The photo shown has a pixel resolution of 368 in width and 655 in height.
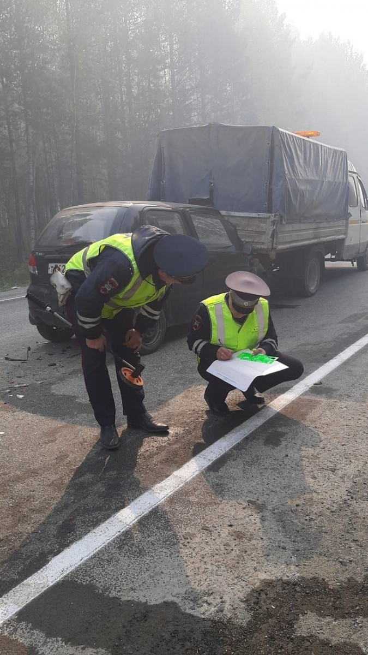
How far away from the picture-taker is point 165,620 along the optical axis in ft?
7.13

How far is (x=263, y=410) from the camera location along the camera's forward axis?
14.6 feet

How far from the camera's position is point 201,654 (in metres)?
2.01

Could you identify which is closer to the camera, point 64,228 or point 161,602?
point 161,602

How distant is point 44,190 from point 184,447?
29.6m

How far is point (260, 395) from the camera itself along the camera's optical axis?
4.58 meters

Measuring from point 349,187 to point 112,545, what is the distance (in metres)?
11.1

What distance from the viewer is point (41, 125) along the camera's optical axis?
2536 cm

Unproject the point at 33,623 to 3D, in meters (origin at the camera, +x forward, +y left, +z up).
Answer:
(2.18, 0.60, -1.17)

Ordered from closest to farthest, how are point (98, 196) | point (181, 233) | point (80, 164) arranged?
point (181, 233)
point (80, 164)
point (98, 196)

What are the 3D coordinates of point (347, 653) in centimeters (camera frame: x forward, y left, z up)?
(200, -59, -119)

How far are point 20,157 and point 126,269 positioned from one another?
26.8 metres

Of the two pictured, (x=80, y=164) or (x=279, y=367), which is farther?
(x=80, y=164)

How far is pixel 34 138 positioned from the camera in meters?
26.8

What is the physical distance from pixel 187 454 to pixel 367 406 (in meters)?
1.70

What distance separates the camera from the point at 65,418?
4410 mm

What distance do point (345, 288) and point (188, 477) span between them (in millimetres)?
8901

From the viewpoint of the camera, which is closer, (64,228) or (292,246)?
(64,228)

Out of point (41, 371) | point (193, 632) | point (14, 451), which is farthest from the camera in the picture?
point (41, 371)

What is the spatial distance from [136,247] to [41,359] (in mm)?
3269

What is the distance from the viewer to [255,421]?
166 inches

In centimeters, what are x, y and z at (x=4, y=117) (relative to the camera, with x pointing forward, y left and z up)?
(2328, 759, 887)

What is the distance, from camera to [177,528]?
2785 millimetres
